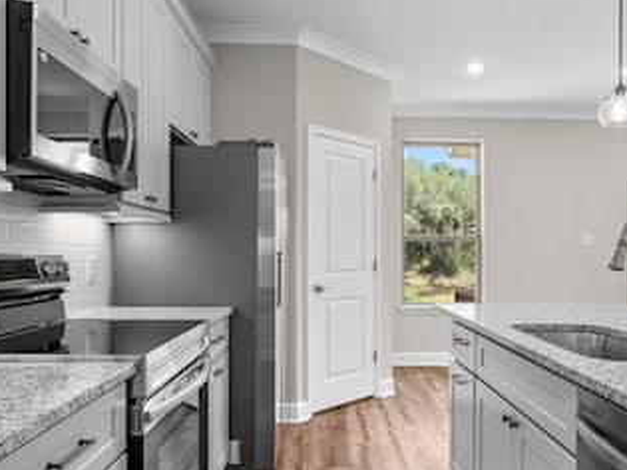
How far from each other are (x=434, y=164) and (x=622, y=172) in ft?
6.46

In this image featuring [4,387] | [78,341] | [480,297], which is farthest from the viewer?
[480,297]

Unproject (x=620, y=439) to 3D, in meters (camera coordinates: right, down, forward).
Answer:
(0.61, 0.41, 1.14)

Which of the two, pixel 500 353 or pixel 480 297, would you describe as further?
pixel 480 297

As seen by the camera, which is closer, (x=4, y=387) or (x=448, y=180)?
(x=4, y=387)

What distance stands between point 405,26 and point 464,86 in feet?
5.14

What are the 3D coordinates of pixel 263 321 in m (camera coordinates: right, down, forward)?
(-0.24, 0.42, 2.88)

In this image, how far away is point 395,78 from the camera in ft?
16.0

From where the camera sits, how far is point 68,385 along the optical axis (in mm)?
1240

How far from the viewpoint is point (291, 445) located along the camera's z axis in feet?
11.3

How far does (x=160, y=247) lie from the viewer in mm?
2960

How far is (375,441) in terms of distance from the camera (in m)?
3.50

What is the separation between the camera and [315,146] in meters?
4.10

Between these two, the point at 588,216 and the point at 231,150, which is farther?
the point at 588,216

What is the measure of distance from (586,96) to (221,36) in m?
3.58

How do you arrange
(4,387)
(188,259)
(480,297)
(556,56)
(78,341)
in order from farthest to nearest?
1. (480,297)
2. (556,56)
3. (188,259)
4. (78,341)
5. (4,387)

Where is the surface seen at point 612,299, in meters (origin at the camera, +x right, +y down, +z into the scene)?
(3.11, 0.67, 5.98)

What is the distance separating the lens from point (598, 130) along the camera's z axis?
6.03 meters

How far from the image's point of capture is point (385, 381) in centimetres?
461

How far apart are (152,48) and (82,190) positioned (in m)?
0.96

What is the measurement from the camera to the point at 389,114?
475 centimetres

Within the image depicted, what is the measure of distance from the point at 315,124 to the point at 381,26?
774 millimetres

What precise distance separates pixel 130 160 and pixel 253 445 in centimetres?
153
